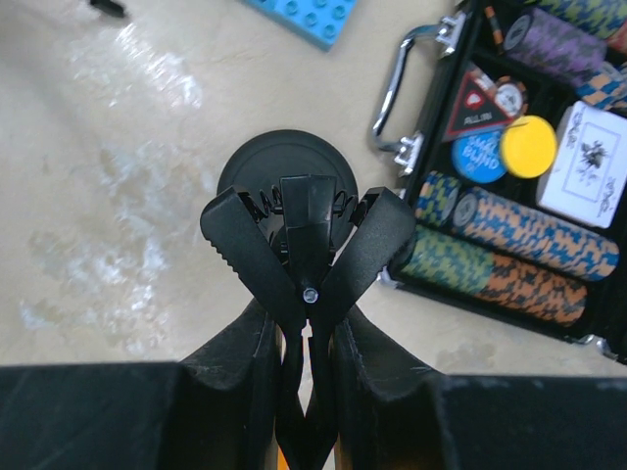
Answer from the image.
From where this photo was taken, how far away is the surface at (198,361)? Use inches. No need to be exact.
Roughly 3 inches from the viewpoint.
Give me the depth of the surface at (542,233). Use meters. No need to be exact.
It's 0.34 meters away.
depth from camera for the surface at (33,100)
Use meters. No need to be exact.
Roughly 0.31 meters.
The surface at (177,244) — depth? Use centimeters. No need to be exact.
33 centimeters, roughly.
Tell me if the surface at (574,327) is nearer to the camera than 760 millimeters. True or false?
true
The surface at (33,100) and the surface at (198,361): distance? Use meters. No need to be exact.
Best guess: 0.31 meters.
